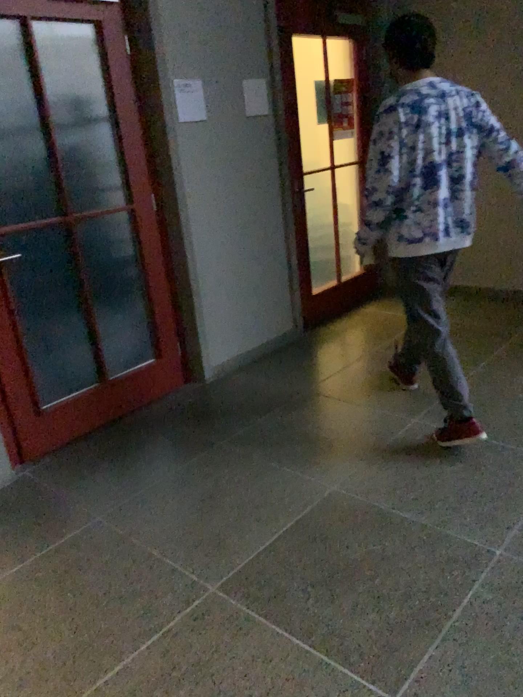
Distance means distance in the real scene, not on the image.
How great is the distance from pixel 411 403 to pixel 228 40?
90.7 inches

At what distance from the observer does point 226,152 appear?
11.5 feet

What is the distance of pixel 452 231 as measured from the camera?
96.4 inches

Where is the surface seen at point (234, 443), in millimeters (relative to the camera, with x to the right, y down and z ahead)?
(-127, 501, 2834)

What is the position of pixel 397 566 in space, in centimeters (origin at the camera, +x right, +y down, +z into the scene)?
(46, 75, 193)

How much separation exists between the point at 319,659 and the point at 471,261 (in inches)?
150

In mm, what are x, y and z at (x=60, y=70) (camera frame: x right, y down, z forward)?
(-952, -1284, 2768)

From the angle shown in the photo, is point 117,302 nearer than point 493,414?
No

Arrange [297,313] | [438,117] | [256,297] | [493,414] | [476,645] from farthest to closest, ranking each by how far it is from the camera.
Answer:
1. [297,313]
2. [256,297]
3. [493,414]
4. [438,117]
5. [476,645]

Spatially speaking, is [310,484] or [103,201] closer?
[310,484]

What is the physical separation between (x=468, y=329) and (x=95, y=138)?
105 inches

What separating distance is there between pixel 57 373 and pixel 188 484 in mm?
926

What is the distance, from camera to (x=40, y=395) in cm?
285

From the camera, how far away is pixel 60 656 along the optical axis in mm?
1724

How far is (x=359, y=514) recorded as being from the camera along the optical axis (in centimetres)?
221

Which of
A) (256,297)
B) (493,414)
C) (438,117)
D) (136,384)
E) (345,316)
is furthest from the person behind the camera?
(345,316)

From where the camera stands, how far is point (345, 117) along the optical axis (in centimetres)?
445

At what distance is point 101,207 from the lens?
299cm

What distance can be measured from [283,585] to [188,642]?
353mm

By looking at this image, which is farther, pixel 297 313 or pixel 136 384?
pixel 297 313

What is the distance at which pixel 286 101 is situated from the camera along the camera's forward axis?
3818 mm

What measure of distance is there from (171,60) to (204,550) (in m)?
2.46

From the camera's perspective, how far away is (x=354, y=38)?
4.39 metres
